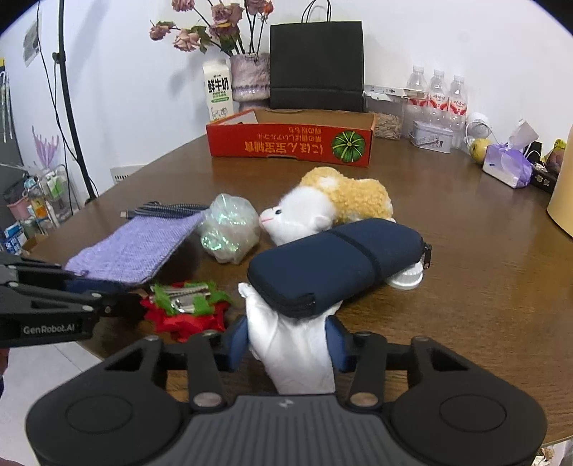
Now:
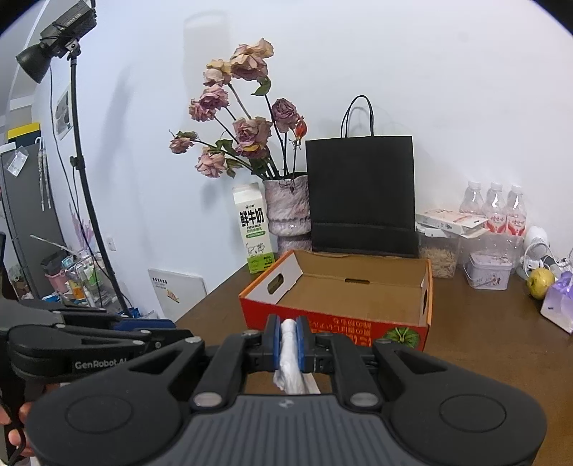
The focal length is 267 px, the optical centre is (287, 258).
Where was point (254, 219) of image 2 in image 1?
[220, 86]
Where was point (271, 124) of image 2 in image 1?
[243, 9]
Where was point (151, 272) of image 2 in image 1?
[113, 171]
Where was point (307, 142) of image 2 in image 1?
[272, 26]
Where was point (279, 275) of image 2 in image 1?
[240, 122]
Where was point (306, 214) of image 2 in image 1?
[266, 82]
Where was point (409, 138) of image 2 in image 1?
[359, 23]
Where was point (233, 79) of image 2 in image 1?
out of view
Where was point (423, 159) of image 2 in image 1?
[373, 47]
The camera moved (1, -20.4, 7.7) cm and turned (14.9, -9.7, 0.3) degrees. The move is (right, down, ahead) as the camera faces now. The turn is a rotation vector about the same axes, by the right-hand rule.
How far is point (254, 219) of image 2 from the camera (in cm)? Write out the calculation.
Match in image 1: (220, 86)
Lens distortion: too large to triangulate
Depth ≈ 67.1 cm
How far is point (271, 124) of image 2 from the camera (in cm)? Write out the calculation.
Match in image 1: (243, 9)
Lens distortion: too large to triangulate
Depth ≈ 52.6 cm
